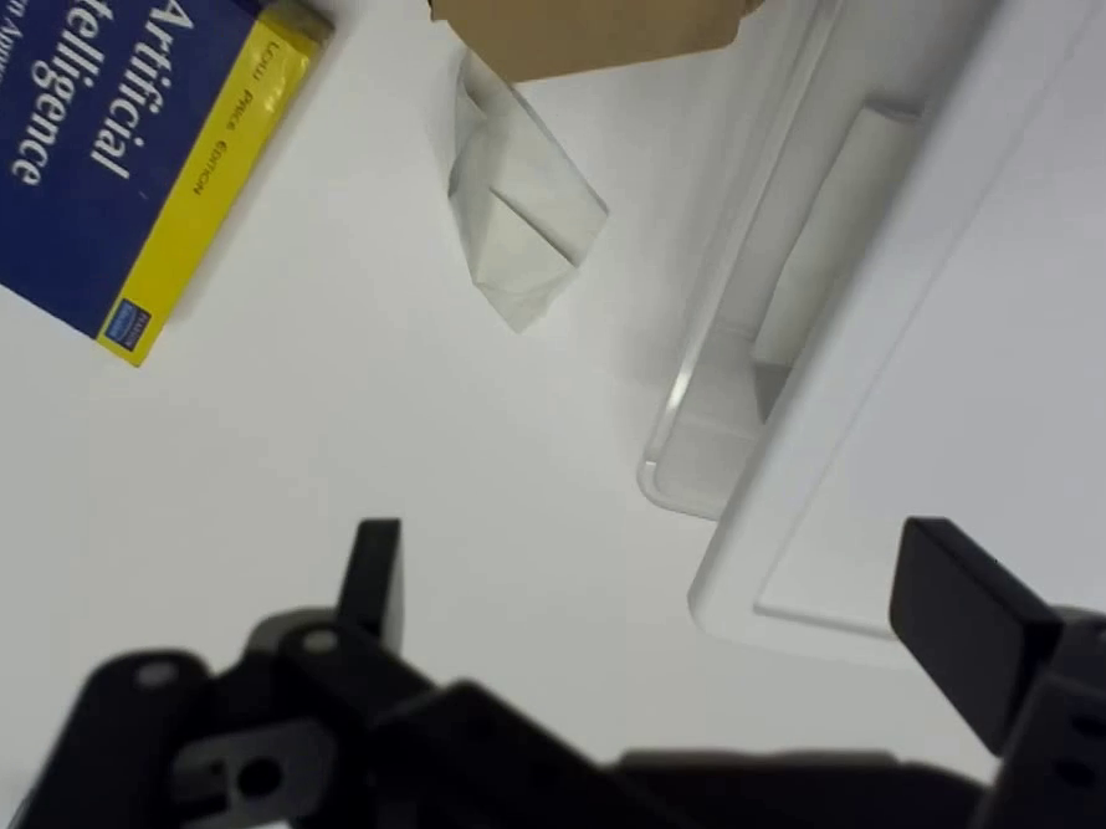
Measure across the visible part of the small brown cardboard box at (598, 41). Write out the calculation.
Actual size ≈ 9.5 cm
Opposite edges: (464, 41), (731, 41)
Size in pixels = 731 - 464 = 267 px
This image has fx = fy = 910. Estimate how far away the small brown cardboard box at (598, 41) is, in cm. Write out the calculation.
Depth = focal length × actual size / size in pixels = 910 × 9.5 / 267 = 32.4 cm
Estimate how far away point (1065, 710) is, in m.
0.094
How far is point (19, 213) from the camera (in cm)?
40.3
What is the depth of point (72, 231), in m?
0.405
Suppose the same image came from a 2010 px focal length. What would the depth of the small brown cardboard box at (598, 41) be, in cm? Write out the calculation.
Depth = focal length × actual size / size in pixels = 2010 × 9.5 / 267 = 71.5 cm
